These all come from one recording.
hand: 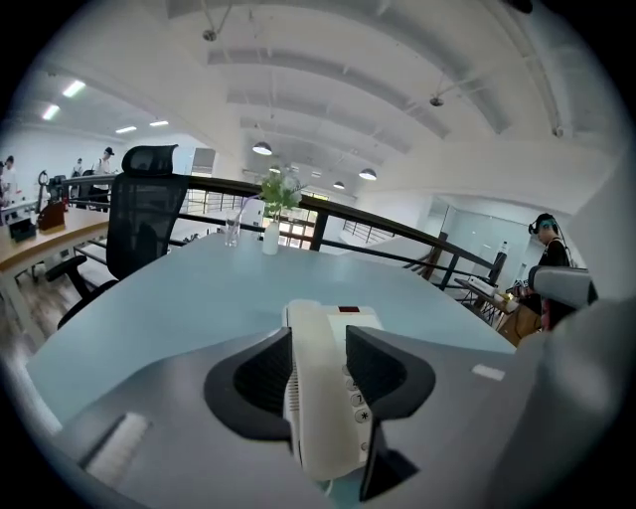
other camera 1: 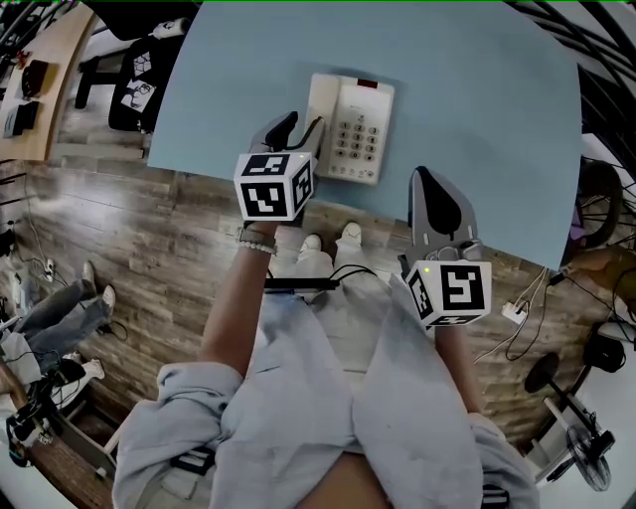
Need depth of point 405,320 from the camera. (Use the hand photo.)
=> 0.36 m
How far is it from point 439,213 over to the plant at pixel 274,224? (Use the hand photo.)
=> 5.23 m
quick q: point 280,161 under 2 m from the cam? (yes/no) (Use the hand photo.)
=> no
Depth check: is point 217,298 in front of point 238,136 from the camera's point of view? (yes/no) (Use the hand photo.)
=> yes
